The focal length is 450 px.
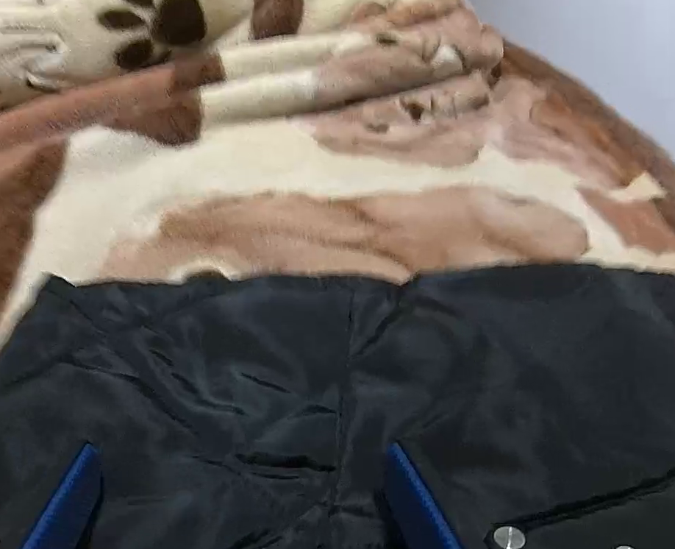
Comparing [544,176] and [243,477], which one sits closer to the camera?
[243,477]

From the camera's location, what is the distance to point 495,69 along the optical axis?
2.419 ft

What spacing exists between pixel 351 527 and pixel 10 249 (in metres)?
0.288

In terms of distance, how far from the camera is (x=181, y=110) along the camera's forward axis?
1.308 feet

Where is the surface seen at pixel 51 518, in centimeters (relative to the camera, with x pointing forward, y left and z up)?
(6.6, 5.5, -4.8)

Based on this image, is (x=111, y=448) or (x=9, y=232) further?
(x=9, y=232)

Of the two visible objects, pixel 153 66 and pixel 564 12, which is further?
pixel 564 12

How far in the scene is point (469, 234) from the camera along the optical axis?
1.176 feet

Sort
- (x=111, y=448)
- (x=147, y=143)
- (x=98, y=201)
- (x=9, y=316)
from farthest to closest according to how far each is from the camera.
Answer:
(x=147, y=143) → (x=98, y=201) → (x=9, y=316) → (x=111, y=448)

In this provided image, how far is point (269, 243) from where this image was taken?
0.313 meters

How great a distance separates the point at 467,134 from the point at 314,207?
0.260 metres

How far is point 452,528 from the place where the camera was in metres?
0.078

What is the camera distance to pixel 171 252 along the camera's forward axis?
11.36 inches

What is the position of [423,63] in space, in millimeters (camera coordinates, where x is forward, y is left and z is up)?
(546, -124, 276)

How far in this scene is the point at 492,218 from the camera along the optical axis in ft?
1.258

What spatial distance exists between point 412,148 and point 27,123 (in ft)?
1.323

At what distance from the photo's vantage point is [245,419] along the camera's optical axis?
130mm

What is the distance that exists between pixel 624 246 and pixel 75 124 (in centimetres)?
57.6

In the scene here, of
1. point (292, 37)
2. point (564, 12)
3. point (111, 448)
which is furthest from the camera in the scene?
point (564, 12)

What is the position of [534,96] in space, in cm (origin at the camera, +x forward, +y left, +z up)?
(70.0, -35.8, 31.1)

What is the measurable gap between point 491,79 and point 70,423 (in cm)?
79.0

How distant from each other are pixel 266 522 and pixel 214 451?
0.027 metres

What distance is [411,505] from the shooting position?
0.303 ft
